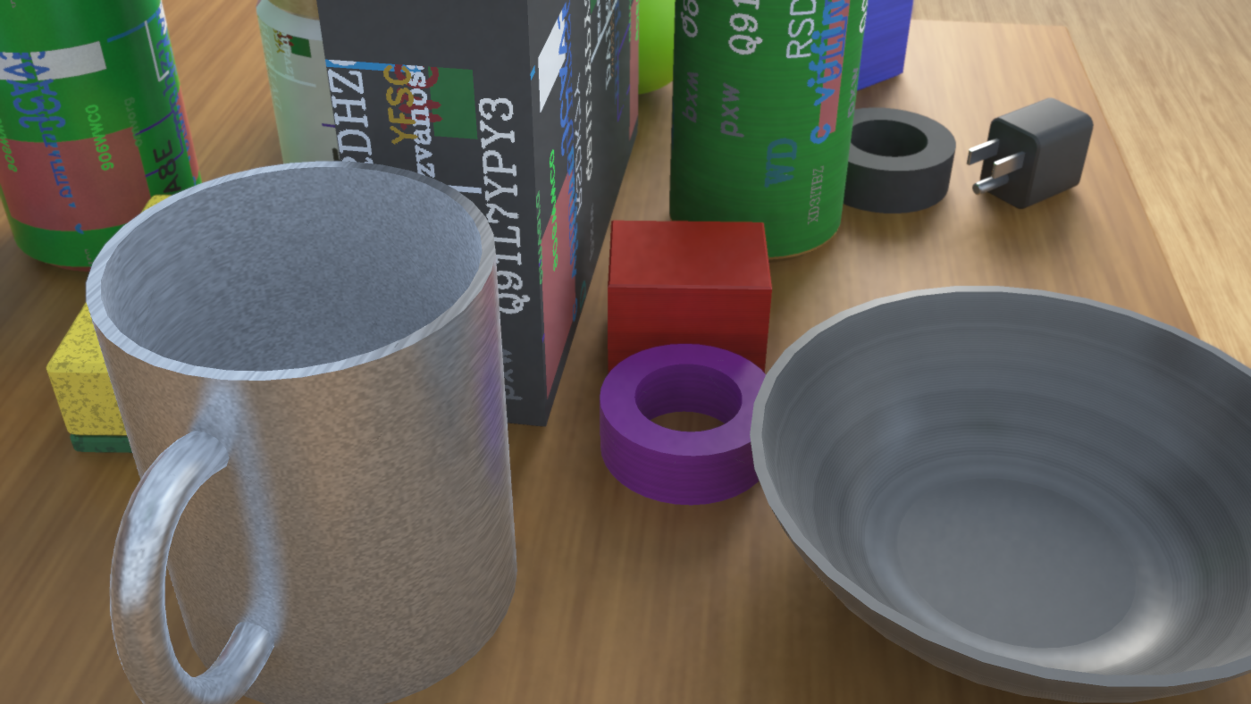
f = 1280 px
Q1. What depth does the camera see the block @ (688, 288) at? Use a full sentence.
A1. Measured from the camera, the block @ (688, 288) is 39.5 cm away.

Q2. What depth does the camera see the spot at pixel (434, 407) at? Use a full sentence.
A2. Measured from the camera, the spot at pixel (434, 407) is 27.2 cm away.

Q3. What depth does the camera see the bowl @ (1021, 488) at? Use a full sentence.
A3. Measured from the camera, the bowl @ (1021, 488) is 36.9 cm away.

